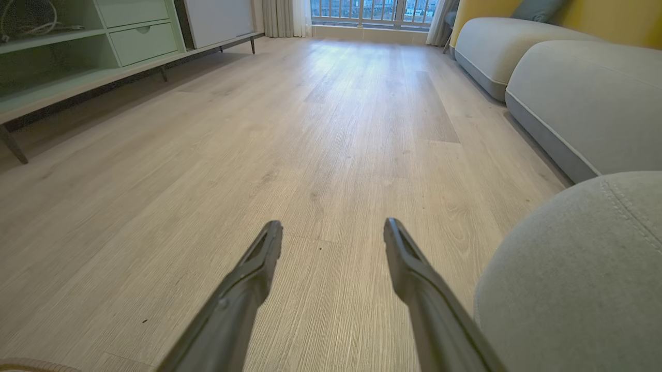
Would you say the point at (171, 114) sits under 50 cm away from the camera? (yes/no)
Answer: no
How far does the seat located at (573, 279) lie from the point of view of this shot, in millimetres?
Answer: roughly 204 mm
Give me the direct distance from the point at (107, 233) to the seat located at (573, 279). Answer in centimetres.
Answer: roughly 84.5 cm
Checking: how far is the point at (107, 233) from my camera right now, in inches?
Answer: roughly 24.0 in
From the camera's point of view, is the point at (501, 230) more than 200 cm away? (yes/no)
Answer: no
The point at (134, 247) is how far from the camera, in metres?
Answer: roughly 0.577 m
